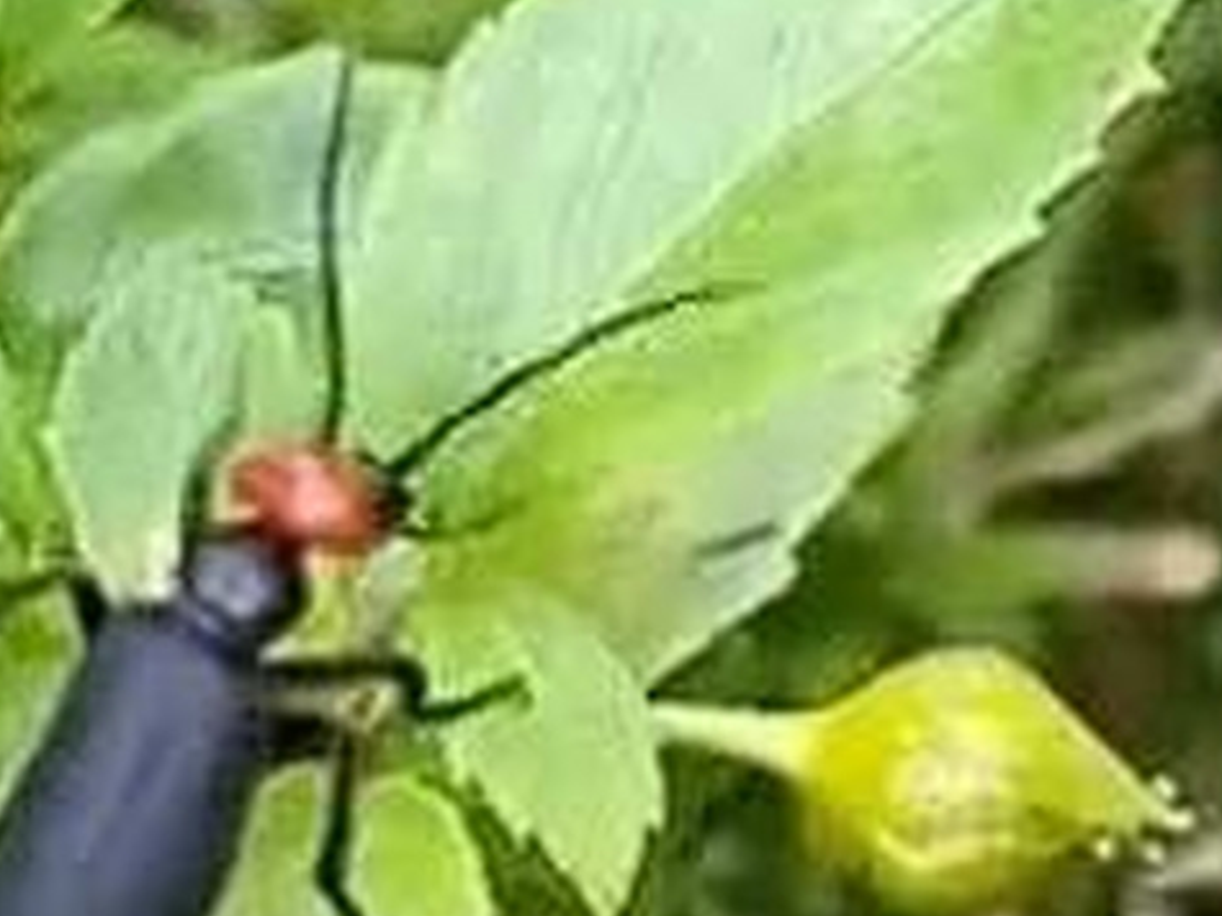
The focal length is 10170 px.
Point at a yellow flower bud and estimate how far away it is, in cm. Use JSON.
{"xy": [942, 780], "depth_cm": 24.9}
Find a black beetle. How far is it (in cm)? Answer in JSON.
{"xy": [127, 850], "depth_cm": 24.2}
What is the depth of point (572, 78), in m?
0.25
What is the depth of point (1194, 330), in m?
0.31
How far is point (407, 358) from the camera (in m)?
0.25
